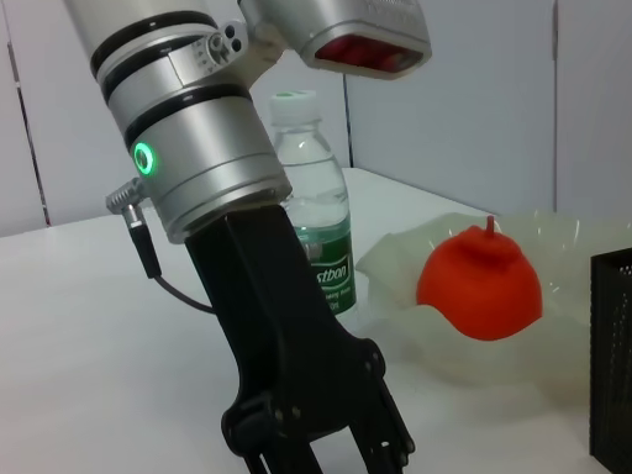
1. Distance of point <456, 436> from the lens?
About 414 mm
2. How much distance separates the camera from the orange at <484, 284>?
About 495 mm
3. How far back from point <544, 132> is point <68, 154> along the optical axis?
About 226 mm
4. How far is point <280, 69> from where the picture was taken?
About 977 mm
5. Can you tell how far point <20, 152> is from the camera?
About 884 mm
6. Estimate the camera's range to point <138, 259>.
About 757 mm
